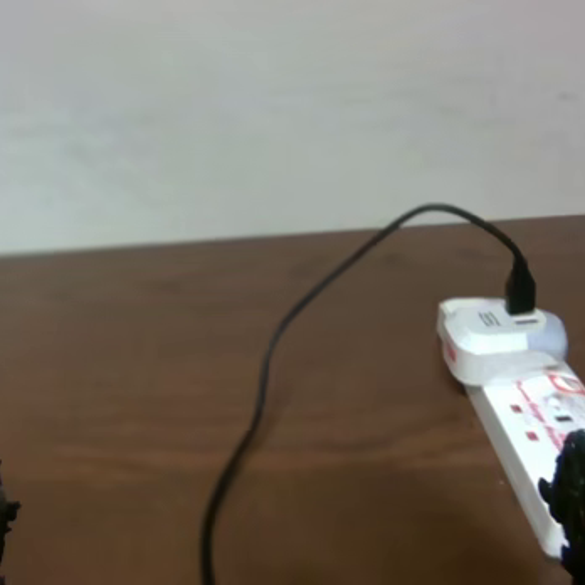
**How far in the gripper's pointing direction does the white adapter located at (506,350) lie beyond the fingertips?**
~212 mm

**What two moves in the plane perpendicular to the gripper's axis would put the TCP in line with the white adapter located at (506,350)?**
143 mm to the right and 91 mm down

